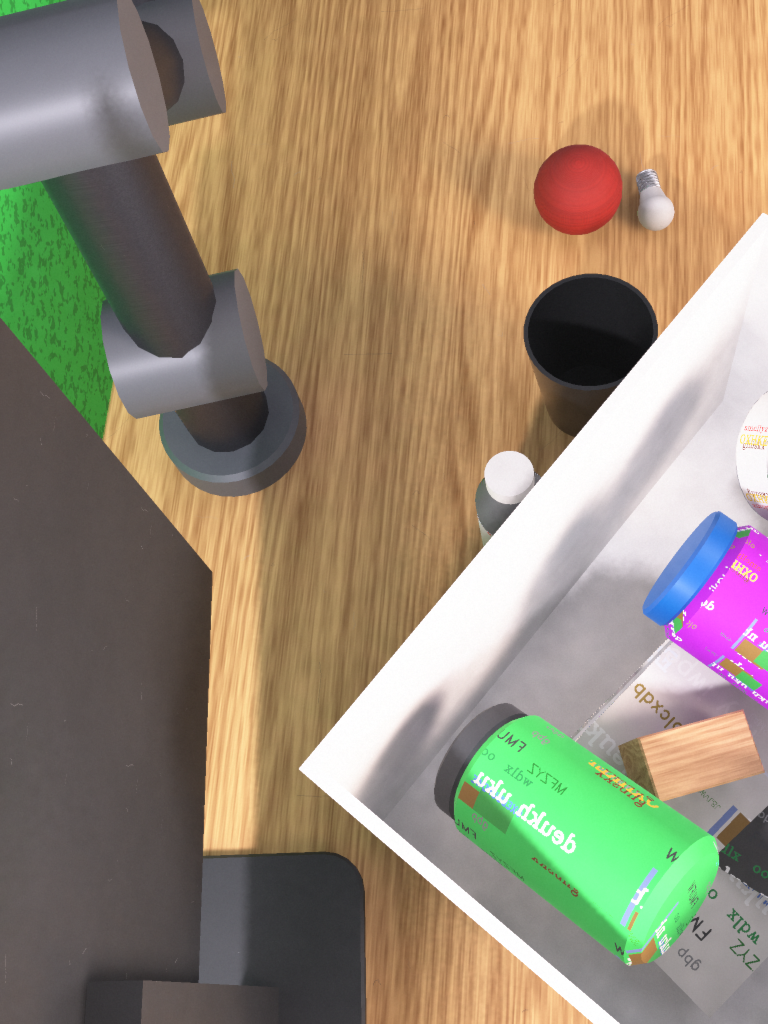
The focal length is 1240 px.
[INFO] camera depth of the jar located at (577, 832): 0.62 meters
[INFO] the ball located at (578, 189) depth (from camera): 0.91 meters
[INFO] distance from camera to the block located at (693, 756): 0.68 meters
